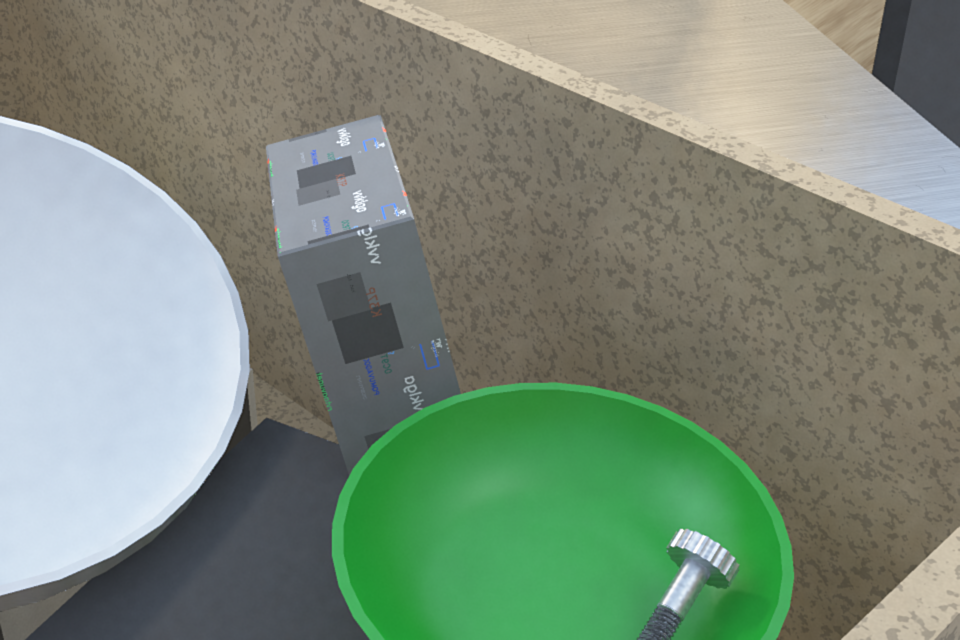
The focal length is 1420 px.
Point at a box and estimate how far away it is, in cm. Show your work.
Position in the image: (358, 280)
Edges: (297, 314), (427, 272)
Span in the image = √((427 − 297)² + (314 − 272)²) = 137 px
Real span ≈ 4.0 cm
Depth = focal length × real span / span in the image = 1420 × 4.0 / 137 = 41.5 cm
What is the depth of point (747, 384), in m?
0.456
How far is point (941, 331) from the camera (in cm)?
39.4
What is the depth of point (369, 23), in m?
0.520
